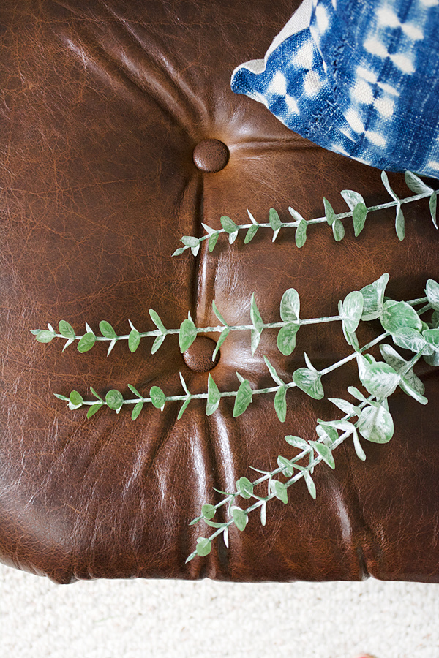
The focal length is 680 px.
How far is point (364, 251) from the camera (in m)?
0.562
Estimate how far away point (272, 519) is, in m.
0.557
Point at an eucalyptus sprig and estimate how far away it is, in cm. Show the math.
Pixel: (189, 333)
Edges: (40, 341), (380, 309)
Span in pixels = √((380 - 40)² + (341 - 309)²) = 342 px
Actual span ≈ 26.0 cm
Depth = focal length × actual span / span in pixels = 680 × 26.0 / 342 = 51.7 cm
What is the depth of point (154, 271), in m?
0.574
